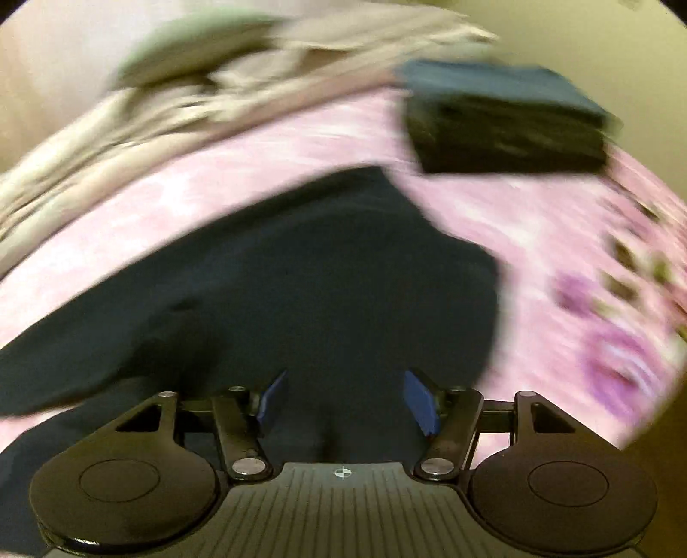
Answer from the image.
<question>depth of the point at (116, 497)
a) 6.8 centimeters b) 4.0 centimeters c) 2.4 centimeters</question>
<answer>b</answer>
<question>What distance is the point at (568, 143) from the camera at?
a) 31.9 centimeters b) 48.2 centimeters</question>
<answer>a</answer>
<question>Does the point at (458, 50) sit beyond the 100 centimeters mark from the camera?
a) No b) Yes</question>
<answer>a</answer>
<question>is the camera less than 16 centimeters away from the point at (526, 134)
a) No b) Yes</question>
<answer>a</answer>
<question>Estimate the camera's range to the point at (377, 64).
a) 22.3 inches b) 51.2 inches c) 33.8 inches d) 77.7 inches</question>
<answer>a</answer>
